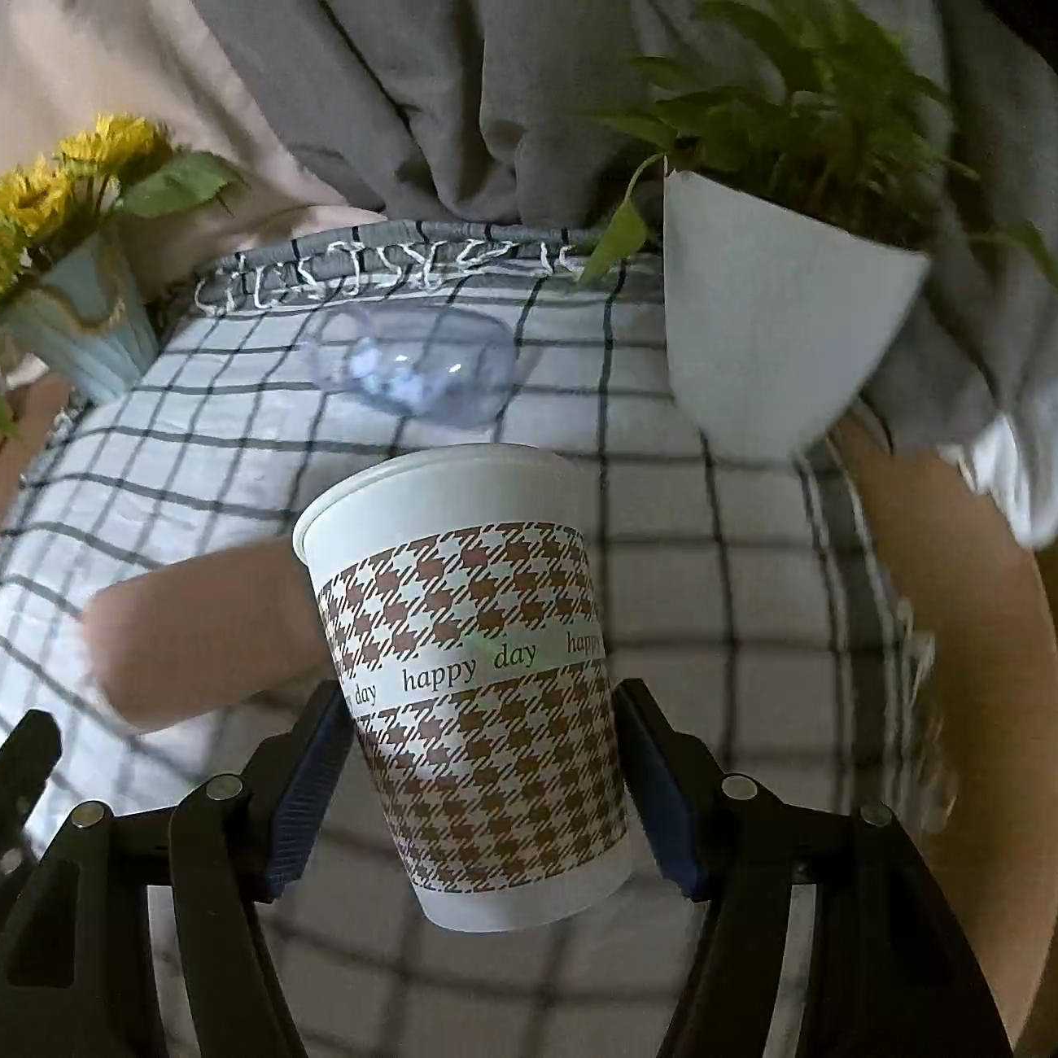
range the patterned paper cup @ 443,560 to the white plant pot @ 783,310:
184 mm
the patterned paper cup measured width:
51 mm
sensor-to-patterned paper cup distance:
86 mm
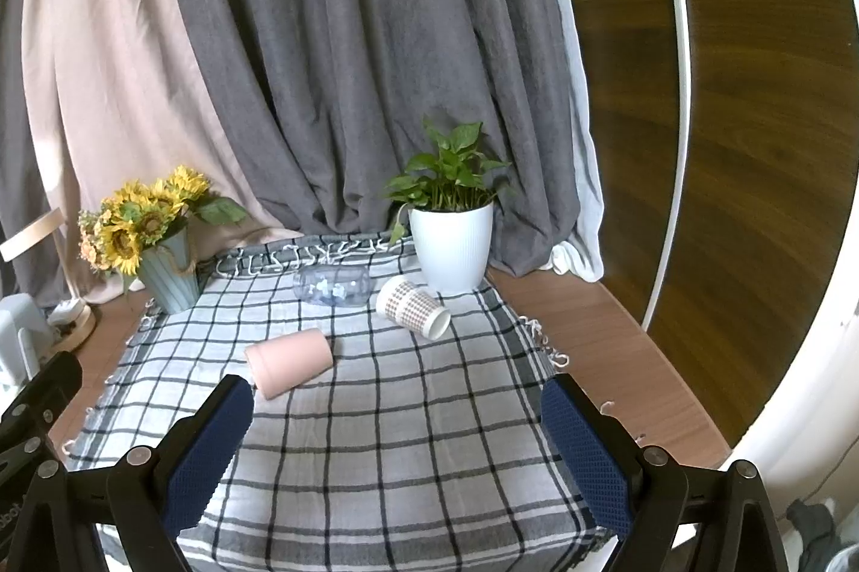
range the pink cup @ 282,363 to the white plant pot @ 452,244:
301 mm
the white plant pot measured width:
117 mm
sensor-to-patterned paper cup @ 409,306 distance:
513 mm
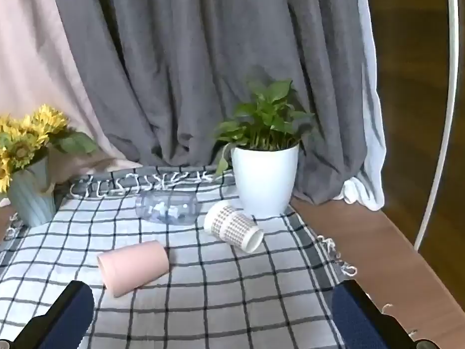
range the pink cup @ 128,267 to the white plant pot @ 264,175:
298 mm
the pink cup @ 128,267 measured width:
65 mm
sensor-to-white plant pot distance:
574 mm
